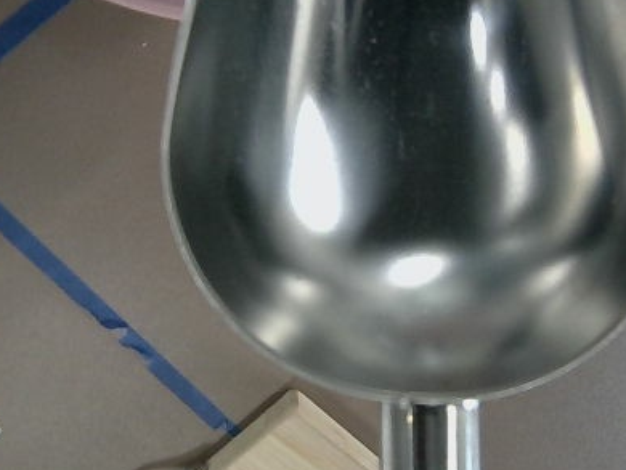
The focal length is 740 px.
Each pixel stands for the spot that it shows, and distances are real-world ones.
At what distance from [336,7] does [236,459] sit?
313 mm

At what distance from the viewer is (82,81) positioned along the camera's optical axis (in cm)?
31.3

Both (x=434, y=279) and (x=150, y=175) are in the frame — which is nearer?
(x=434, y=279)

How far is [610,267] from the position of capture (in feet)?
0.335

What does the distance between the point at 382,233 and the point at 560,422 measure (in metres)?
0.343

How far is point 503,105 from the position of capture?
9.1 centimetres

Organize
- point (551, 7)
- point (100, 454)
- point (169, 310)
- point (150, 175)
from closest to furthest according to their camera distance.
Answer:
1. point (551, 7)
2. point (150, 175)
3. point (169, 310)
4. point (100, 454)

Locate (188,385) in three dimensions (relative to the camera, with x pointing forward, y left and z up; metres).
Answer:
(0.371, 0.061, -0.074)

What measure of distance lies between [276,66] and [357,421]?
12.33 inches

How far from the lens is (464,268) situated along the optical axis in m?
0.094

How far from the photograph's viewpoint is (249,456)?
0.368 m

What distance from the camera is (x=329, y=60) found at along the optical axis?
93 millimetres

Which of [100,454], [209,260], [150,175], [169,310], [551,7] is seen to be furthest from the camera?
[100,454]

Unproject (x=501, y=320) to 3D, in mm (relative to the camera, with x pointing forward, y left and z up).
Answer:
(97, -25, -11)

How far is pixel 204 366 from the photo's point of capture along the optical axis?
14.47 inches

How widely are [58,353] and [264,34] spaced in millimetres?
297

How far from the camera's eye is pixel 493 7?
8.9 centimetres

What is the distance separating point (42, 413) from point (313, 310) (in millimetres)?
308

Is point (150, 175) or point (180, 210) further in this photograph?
point (150, 175)

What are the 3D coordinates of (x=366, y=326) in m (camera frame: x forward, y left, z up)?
(0.099, -0.007, -0.012)

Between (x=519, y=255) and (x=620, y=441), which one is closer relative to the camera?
(x=519, y=255)

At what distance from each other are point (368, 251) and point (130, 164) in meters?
0.249

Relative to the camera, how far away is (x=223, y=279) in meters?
0.111
